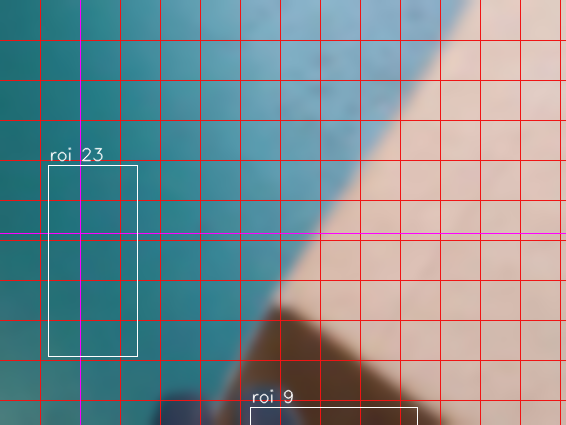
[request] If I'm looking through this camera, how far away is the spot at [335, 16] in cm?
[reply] 48.2
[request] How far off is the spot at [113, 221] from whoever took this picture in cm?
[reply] 49.7
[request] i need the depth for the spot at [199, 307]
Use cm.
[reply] 46.6
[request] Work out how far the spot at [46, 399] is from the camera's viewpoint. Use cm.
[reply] 48.3
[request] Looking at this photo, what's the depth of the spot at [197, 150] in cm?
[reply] 49.0
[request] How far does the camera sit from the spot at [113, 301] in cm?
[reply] 48.4
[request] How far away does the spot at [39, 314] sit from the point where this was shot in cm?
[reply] 49.8
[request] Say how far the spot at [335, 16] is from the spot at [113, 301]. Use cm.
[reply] 18.5
